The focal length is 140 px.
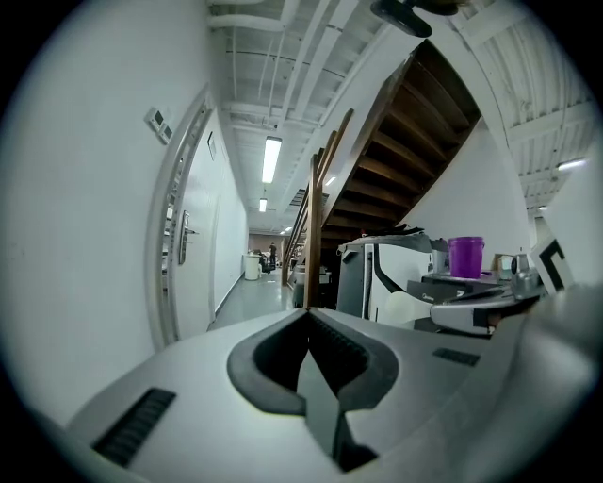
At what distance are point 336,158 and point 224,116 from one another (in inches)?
61.25

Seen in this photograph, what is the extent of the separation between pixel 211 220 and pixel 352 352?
1750 mm

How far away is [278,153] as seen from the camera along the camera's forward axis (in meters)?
1.78

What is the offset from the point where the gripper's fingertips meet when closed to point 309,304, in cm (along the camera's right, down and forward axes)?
(5.9, 79.2, 163.7)

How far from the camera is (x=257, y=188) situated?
11.205ft

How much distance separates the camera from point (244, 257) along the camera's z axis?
13.330 feet

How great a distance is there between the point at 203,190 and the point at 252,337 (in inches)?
54.48

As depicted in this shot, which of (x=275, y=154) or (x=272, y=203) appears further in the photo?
(x=272, y=203)

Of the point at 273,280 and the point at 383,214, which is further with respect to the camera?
the point at 273,280

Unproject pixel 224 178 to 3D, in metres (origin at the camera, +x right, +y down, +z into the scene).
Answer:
(-1.082, -0.822, 1.701)

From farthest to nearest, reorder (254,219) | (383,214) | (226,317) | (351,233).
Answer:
(254,219) → (351,233) → (383,214) → (226,317)

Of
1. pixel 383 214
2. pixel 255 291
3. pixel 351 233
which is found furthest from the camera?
pixel 255 291

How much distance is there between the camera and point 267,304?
2.29 metres

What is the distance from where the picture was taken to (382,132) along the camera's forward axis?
108.1 centimetres

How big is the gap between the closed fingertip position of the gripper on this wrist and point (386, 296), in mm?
906

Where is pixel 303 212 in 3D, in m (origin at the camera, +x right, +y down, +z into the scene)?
(-0.008, -0.447, 2.365)

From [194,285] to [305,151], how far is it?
2.28 meters

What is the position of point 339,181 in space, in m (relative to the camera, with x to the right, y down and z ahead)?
(0.386, -0.631, 1.469)

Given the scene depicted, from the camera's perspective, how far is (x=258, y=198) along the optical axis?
12.114 feet

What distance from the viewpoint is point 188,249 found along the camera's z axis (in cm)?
89.2

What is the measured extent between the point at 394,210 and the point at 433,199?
61.4 centimetres

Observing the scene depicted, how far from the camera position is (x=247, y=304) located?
85.78 inches

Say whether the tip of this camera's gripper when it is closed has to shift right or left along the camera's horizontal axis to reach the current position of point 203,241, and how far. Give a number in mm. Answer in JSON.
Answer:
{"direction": "left", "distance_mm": 996}

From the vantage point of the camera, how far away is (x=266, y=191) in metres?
3.62

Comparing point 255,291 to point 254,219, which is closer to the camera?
point 255,291

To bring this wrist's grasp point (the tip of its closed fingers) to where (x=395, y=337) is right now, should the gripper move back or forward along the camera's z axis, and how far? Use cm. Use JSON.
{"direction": "back", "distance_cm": 5.3}

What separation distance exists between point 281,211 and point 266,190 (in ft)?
2.41
